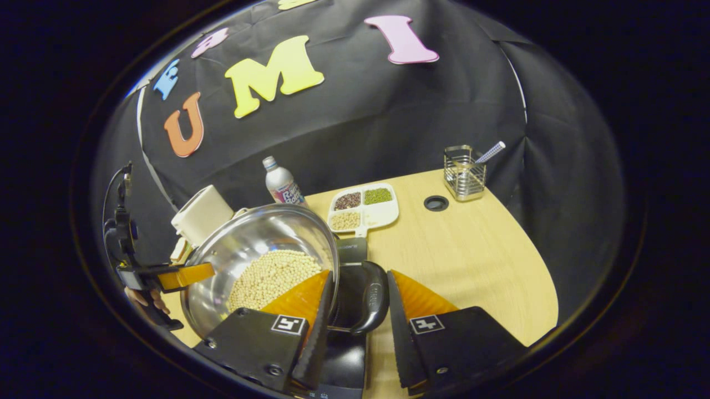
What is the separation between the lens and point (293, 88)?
0.44 metres

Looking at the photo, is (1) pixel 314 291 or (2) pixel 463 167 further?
(2) pixel 463 167

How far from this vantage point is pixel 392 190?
0.41 metres

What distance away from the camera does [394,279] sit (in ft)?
0.39

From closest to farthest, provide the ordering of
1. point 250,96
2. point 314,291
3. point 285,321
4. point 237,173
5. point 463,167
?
point 285,321 < point 314,291 < point 463,167 < point 250,96 < point 237,173

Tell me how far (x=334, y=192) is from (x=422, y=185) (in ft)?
0.82

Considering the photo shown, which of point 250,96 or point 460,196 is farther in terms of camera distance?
point 250,96

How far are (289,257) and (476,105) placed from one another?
0.70 m

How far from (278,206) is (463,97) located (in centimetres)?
63.7

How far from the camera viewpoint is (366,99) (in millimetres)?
459

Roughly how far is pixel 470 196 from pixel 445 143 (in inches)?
11.98

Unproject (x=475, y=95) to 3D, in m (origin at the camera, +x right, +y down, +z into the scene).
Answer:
(0.399, -0.416, 0.383)

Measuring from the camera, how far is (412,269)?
0.25 meters

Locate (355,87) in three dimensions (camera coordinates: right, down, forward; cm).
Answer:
(-0.5, -40.3, 43.6)

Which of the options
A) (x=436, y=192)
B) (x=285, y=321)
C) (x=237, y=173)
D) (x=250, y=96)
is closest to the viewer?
(x=285, y=321)

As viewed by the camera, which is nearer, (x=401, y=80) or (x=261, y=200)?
(x=401, y=80)

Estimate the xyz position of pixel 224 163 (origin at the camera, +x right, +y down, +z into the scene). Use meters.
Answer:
(-0.547, -0.189, 0.568)

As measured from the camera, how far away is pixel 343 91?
0.45 metres

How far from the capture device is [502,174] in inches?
21.57

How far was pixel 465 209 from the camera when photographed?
12.31 inches

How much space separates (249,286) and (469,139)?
741 millimetres

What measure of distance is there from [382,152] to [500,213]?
0.42m

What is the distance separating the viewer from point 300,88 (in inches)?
17.32
